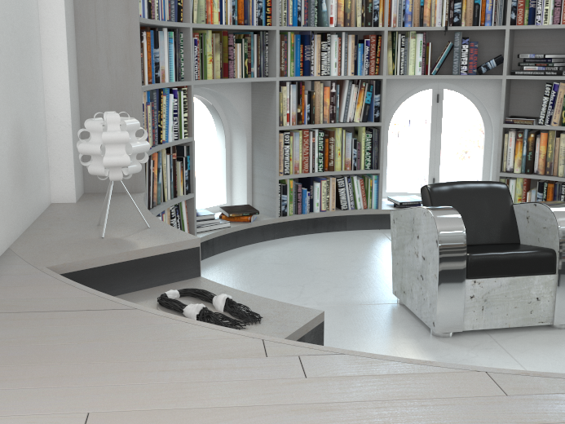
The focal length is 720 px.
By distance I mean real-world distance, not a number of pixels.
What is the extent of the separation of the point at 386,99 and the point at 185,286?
376 cm

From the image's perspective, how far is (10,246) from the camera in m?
2.92

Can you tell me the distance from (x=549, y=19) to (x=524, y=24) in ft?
0.58

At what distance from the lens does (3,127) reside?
286cm

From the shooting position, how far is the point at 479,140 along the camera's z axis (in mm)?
31816

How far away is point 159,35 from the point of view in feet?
14.9

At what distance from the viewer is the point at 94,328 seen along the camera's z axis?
2056 mm

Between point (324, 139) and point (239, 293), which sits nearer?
point (239, 293)

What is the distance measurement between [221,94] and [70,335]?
12.7 feet

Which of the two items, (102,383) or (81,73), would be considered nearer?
(102,383)

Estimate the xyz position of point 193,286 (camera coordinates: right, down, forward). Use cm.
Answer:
(-37, 31, 298)

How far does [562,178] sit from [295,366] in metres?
4.45

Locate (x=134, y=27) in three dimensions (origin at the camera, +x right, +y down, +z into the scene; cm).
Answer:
(-80, -100, 388)

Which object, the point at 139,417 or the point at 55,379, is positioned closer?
the point at 139,417

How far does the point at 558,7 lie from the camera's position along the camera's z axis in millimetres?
5499

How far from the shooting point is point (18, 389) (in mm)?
1676

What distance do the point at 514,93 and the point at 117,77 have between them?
3520 mm

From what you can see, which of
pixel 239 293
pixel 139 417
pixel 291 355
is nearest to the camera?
pixel 139 417

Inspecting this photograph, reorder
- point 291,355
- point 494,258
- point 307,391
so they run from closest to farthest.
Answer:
1. point 307,391
2. point 291,355
3. point 494,258

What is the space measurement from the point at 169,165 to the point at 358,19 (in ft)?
6.80

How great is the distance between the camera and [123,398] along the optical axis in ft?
5.38

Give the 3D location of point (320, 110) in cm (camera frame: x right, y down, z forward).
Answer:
(30, -82, 585)

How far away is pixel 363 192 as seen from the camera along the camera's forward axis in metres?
6.09
